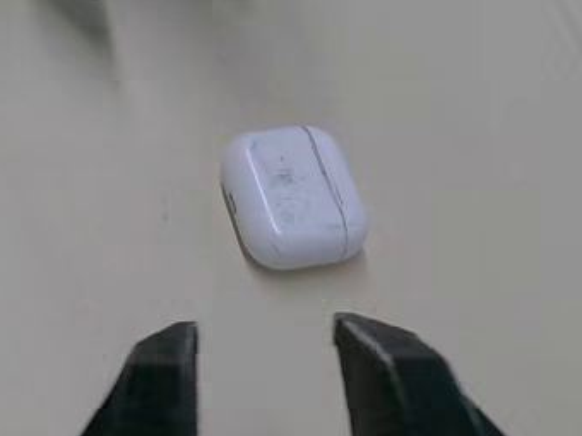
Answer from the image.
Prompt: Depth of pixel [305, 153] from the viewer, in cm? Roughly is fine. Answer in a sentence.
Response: The camera sees pixel [305, 153] at a depth of 23 cm.

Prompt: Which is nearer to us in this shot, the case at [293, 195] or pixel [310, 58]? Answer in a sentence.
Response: Of the case at [293, 195] and pixel [310, 58], the one in front from the camera's view is the case at [293, 195].

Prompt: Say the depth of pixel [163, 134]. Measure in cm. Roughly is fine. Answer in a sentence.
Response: From where the picture was taken, pixel [163, 134] is about 23 cm away.

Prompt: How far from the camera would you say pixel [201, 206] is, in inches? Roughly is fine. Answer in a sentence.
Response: Pixel [201, 206] appears at a camera distance of 9 in.

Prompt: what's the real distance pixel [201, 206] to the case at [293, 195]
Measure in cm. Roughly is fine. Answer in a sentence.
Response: Going straight from pixel [201, 206] to the case at [293, 195] covers 3 cm.

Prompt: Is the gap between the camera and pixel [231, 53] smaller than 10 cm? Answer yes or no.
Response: No.

